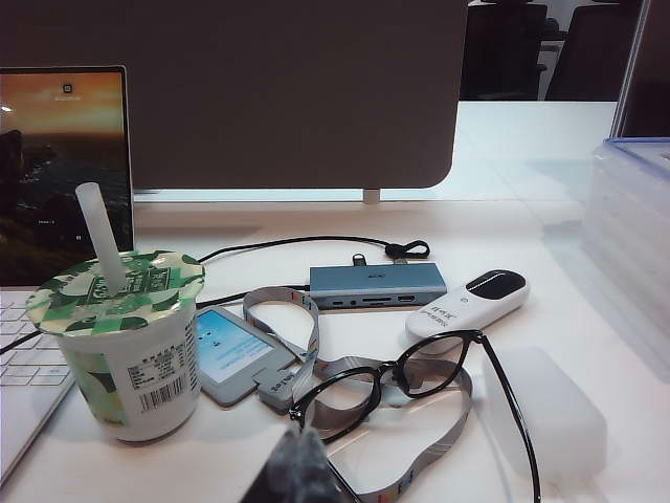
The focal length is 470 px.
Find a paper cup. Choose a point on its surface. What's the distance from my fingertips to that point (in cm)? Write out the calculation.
Where the fingertips would meet: pixel (296, 435), depth ≈ 9.6 cm
Paper cup: pixel (127, 345), depth ≈ 23.8 cm
Forward = object depth - fingertip depth = 23.8 - 9.6 = 14.2 cm
Right of the fingertips ≈ -9.8 cm
Down from the fingertips ≈ 1.0 cm
Total distance = √(forward² + right² + down²) = √(14.2² + (-9.8)² + 1.0²) = 17.3 cm
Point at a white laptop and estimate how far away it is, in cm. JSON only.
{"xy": [64, 117], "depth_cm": 42.1}
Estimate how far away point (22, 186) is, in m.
0.426
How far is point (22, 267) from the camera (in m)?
0.433
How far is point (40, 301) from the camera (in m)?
0.254
